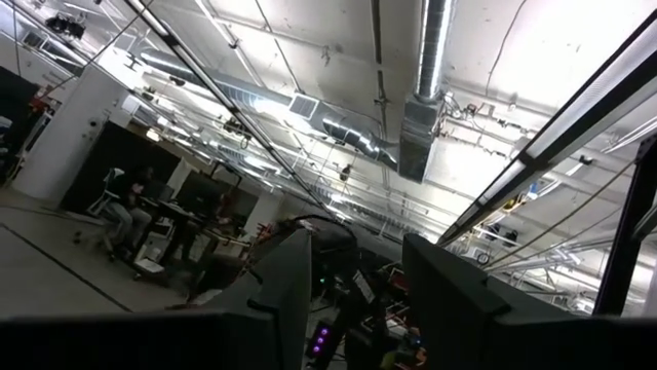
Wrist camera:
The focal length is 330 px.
How far does pixel (609,189) lie from the point of view of this shot (m)? No need to be exact. Digits only.
=> 2.4
Check whether the distance from the camera to pixel (495,83) is below 3 metres.
=> yes
how far between pixel (307,189) and pixel (558,91)
Use m. No need to be exact. Digits only.
=> 3.1
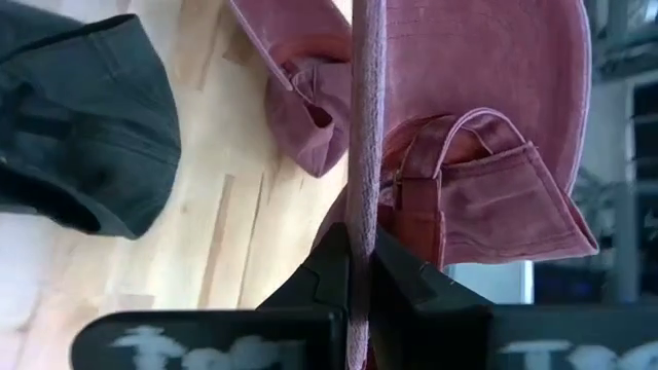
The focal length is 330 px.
How far does pixel (496,283) lie from the point of view of this shot (m)? No need to be exact. Digits only.
=> 0.5
Check whether the distance from the camera to pixel (129,84) is below 0.12 metres.
=> no
how far between pixel (266,293) and pixel (192,111)
Use m. No need to be exact. Digits only.
=> 0.2
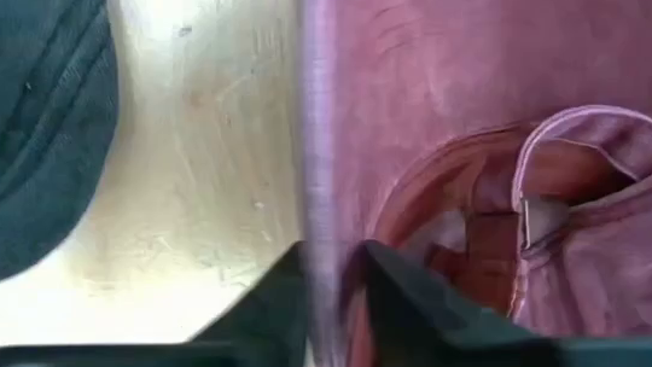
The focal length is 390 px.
How far does pixel (65,244) lie from the point of view of this shot (m)? No need to be exact. Digits only.
=> 0.1
Check whether the distance from the camera to pixel (204,335) is below 0.02 metres.
=> no
